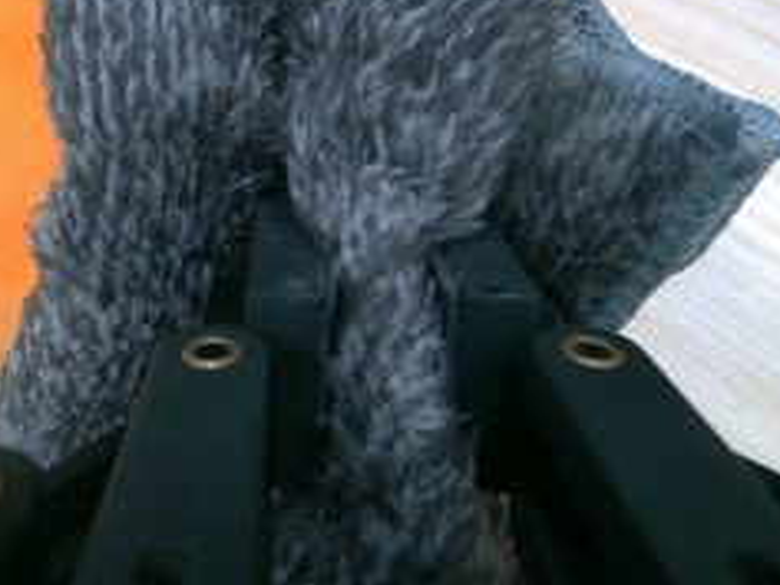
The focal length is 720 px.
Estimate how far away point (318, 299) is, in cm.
7.8
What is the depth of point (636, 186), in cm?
9.1
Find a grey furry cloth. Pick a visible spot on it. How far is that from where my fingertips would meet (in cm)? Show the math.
Where the fingertips would meet: at (355, 246), depth ≈ 11.2 cm
Grey furry cloth: at (332, 34), depth ≈ 8.7 cm
Ahead = object depth - fingertip depth = 8.7 - 11.2 = -2.5 cm
Right of the fingertips ≈ -0.5 cm
Down from the fingertips ≈ -2.7 cm
Total distance = √(ahead² + right² + down²) = √((-2.5)² + (-0.5)² + (-2.7)²) = 3.7 cm
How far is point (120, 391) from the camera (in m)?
0.095
